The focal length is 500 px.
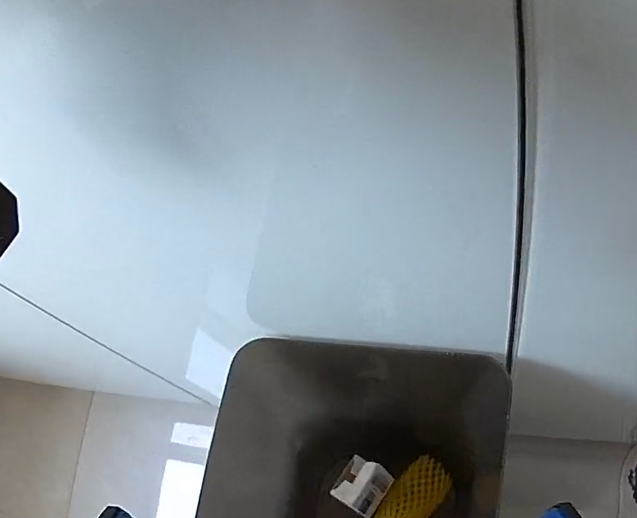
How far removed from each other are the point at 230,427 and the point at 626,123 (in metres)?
0.304

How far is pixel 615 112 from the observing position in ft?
0.429

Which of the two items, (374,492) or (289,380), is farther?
(374,492)

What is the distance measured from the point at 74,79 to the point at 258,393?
0.893 ft

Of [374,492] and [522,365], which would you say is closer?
[522,365]

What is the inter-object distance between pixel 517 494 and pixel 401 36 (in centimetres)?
59.9

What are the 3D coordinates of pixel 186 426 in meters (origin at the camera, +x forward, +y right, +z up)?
(0.752, -0.215, -0.261)

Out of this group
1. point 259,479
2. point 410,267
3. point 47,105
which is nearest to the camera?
point 47,105

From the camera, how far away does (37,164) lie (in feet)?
0.675

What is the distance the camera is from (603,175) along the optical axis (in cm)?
15.6

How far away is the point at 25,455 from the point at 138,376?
1.663 ft

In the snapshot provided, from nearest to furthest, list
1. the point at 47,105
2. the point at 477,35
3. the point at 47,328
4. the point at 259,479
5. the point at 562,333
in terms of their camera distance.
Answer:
the point at 477,35
the point at 47,105
the point at 562,333
the point at 259,479
the point at 47,328

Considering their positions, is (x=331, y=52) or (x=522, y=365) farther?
(x=522, y=365)

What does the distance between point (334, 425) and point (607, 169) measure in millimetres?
372

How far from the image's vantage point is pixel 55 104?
16.9 cm

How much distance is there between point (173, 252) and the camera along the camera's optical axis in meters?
0.270

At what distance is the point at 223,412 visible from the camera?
0.330m

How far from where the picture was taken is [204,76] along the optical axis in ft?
0.504

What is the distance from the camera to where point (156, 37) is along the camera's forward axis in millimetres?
140

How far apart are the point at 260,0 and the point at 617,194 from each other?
0.447ft

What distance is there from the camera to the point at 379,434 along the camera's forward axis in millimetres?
461

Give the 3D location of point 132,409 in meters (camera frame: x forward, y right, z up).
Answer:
(0.800, -0.326, -0.248)

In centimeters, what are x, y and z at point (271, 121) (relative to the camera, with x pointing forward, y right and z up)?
(17.0, -1.6, 4.8)
